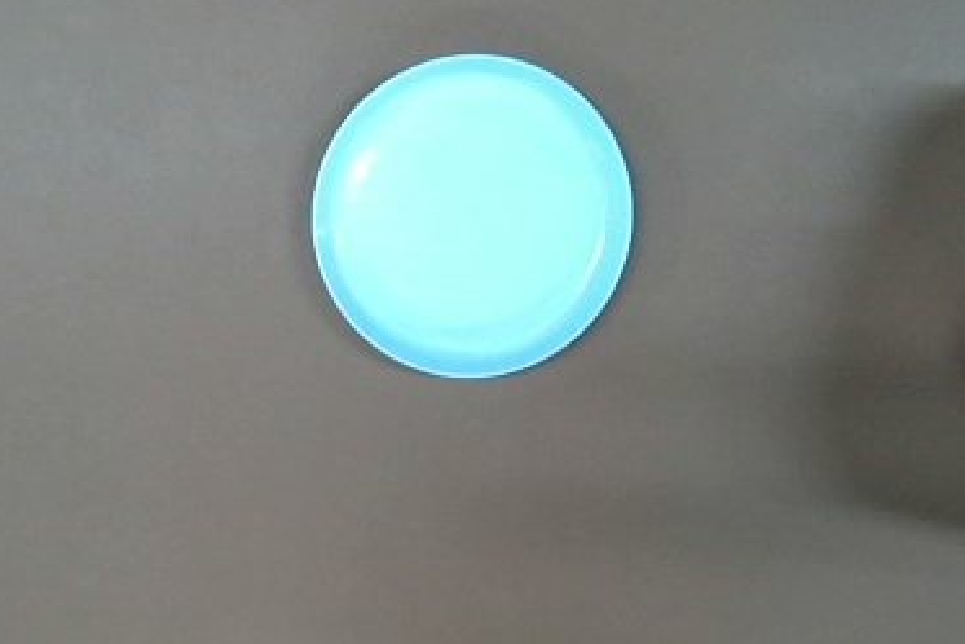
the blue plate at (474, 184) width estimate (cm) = 18
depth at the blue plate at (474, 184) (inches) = 23
